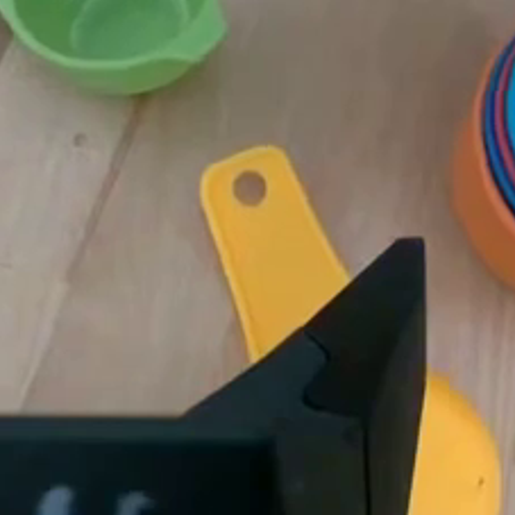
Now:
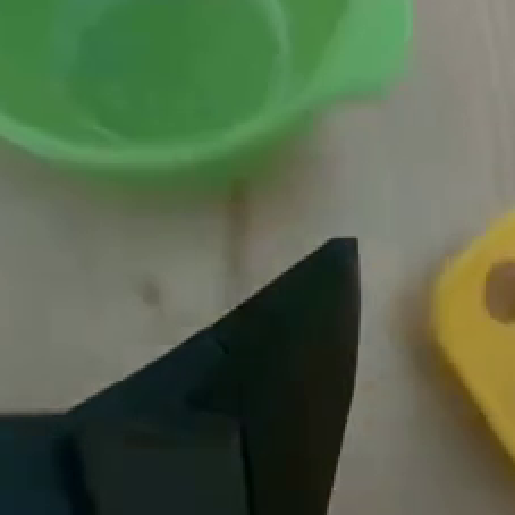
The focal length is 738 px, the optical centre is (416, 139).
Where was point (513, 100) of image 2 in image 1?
[315, 98]
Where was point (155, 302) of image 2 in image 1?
[78, 145]
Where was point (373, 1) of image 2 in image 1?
[207, 18]
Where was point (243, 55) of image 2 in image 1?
[163, 34]
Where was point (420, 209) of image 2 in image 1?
[235, 139]
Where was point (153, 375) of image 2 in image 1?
on the gripper
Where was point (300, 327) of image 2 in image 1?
on the gripper
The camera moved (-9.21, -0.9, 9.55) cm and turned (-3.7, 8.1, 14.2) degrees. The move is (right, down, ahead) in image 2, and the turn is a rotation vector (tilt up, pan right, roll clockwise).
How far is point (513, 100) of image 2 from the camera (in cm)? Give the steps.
In image 1: (315, 98)
Lens distortion: small
Corrected for the turn = (315, 98) rotated by (3.7, -8.1, -14.2) degrees = (193, 89)
Disparity in x = 193 − 513 = -320 px
Pixels from centre = 193 − 416 = -223 px
Depth = (focal length × move right − pixels from centre × move ahead) ÷ disparity = (738 × (-9.21) − (-223) × 9.55) ÷ (-320) = (-6796.98 − (-2129.65)) ÷ (-320) = -4667.33 ÷ (-320) = 14.6 cm
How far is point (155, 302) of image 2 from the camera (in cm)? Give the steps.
In image 1: (78, 145)
Lens distortion: small
Corrected for the turn = (78, 145) rotated by (3.7, -8.1, -14.2) degrees = (-49, 199)
Disparity in x = -49 − 155 = -204 px
Pixels from centre = -49 − 416 = -465 px
Depth = (focal length × move right − pixels from centre × move ahead) ÷ disparity = (738 × (-9.21) − (-465) × 9.55) ÷ (-204) = (-6796.98 − (-4440.75)) ÷ (-204) = -2356.23 ÷ (-204) = 11.6 cm
